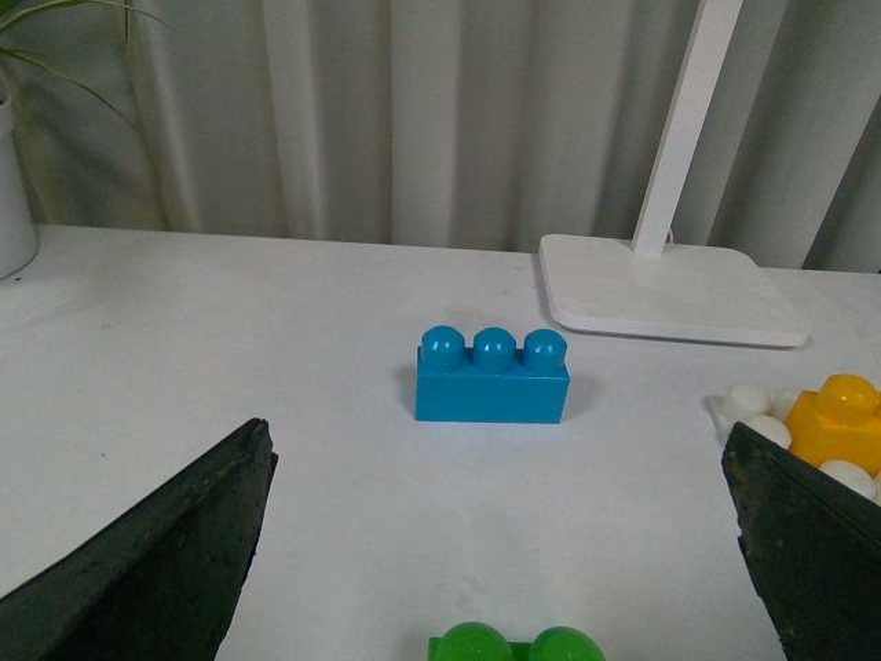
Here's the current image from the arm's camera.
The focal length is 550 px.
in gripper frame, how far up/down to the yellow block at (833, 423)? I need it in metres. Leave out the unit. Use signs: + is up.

-0.129

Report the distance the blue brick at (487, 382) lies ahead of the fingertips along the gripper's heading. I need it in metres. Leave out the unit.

0.202

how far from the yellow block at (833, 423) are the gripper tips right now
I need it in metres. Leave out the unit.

0.297

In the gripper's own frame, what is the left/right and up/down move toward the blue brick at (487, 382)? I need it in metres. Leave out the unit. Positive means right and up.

0.020, -0.126

